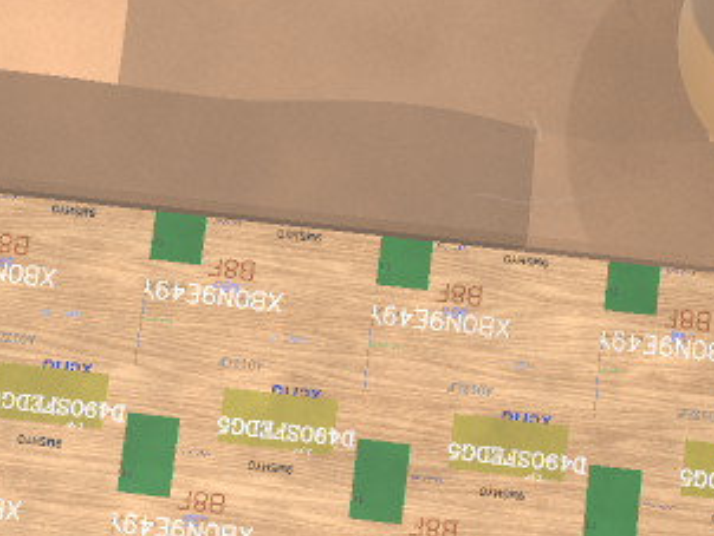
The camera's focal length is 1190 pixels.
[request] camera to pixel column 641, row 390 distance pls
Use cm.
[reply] Maybe 111.9cm.
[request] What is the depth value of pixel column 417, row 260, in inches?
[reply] Depth: 44.8in.
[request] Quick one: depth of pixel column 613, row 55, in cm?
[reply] It's 22.5cm away.
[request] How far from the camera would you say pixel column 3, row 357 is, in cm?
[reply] 116.6cm.
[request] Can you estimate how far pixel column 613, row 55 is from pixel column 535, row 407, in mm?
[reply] I'd say 926mm.
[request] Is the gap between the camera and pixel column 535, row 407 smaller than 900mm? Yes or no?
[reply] No
